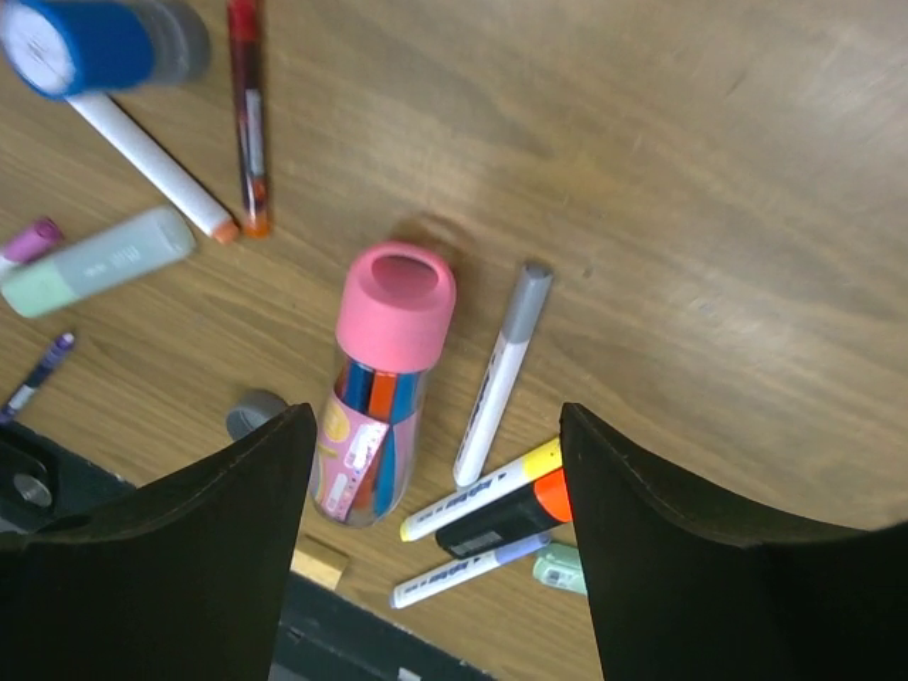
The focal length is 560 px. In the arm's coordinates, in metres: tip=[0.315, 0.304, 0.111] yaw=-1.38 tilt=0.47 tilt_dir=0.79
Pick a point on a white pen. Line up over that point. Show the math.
White pen: pixel (534, 284)
Going straight down, the gripper lands at: (504, 290)
Offset right in the image ~ 0.013 m
Offset up in the image ~ 0.007 m
Image right, in the arm's axes = (cos(yaw), sin(yaw)) = (cos(-1.38), sin(-1.38)) = (0.190, -0.982)
Image up, in the arm's axes = (-sin(yaw), cos(yaw)) = (0.982, 0.190)
Move = offset right * image right + offset up * image up = 0.013 * (0.190, -0.982) + 0.007 * (0.982, 0.190) = (0.009, -0.011) m
Goal = tip + move = (0.315, 0.304) + (0.009, -0.011) = (0.324, 0.293) m
Length of the move = sqrt(0.009**2 + (-0.011)**2) = 0.014 m
Lined up to begin with (within 0.02 m)? 0.014 < 0.02, so yes
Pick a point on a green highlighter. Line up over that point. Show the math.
Green highlighter: pixel (556, 568)
Going straight down, the gripper lands at: (504, 290)
Offset right in the image ~ 0.032 m
Offset up in the image ~ -0.147 m
Image right, in the arm's axes = (cos(yaw), sin(yaw)) = (cos(-1.38), sin(-1.38)) = (0.190, -0.982)
Image up, in the arm's axes = (-sin(yaw), cos(yaw)) = (0.982, 0.190)
Move = offset right * image right + offset up * image up = 0.032 * (0.190, -0.982) + (-0.147) * (0.982, 0.190) = (-0.138, -0.059) m
Goal = tip + move = (0.315, 0.304) + (-0.138, -0.059) = (0.177, 0.245) m
Length of the move = sqrt((-0.138)**2 + (-0.059)**2) = 0.150 m
Lined up to begin with (within 0.02 m)? 0.150 >= 0.02, so no
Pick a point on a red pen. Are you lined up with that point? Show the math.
Red pen: pixel (244, 24)
Going straight down, the gripper lands at: (504, 290)
Offset right in the image ~ -0.091 m
Offset up in the image ~ 0.096 m
Image right, in the arm's axes = (cos(yaw), sin(yaw)) = (cos(-1.38), sin(-1.38)) = (0.190, -0.982)
Image up, in the arm's axes = (-sin(yaw), cos(yaw)) = (0.982, 0.190)
Move = offset right * image right + offset up * image up = -0.091 * (0.190, -0.982) + 0.096 * (0.982, 0.190) = (0.077, 0.108) m
Goal = tip + move = (0.315, 0.304) + (0.077, 0.108) = (0.392, 0.412) m
Length of the move = sqrt(0.077**2 + 0.108**2) = 0.133 m
Lined up (within 0.02 m)? 0.133 >= 0.02, so no
